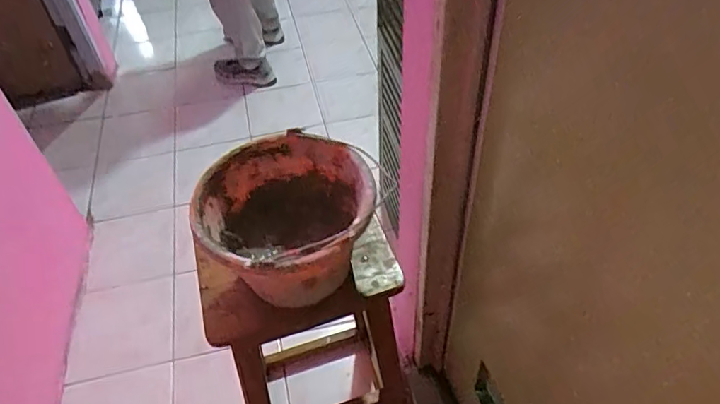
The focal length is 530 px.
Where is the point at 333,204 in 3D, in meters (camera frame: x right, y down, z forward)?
(-0.042, 0.004, 0.851)

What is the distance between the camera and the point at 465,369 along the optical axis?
4.079 ft

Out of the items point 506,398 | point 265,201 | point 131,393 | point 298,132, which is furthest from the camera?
point 131,393

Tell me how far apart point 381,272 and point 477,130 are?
265mm

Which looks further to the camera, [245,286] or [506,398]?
[506,398]

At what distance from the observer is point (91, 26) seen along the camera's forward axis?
7.280ft

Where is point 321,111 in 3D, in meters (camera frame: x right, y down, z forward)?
(-0.171, -0.402, 2.352)

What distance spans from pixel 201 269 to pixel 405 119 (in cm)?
42.8

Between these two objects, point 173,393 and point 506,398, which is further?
point 173,393

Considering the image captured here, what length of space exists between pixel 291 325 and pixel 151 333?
3.059 ft

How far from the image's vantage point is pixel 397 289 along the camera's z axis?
776 millimetres

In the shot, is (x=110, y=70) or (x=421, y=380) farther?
(x=110, y=70)

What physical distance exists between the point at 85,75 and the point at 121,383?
1.63m

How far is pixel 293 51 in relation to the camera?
239.0 cm

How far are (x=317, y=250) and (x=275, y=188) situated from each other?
0.23 meters

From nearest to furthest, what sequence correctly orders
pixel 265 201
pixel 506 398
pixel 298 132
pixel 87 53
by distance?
pixel 298 132, pixel 265 201, pixel 506 398, pixel 87 53

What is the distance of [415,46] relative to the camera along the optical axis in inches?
33.24

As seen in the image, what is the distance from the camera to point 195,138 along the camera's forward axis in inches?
78.54

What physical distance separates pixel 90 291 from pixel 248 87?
106.7 centimetres

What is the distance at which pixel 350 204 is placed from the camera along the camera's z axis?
0.84 m

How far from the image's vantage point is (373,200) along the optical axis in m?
0.66

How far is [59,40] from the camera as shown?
7.748 ft

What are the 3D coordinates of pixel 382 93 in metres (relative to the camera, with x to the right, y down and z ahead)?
(0.063, -0.305, 1.493)
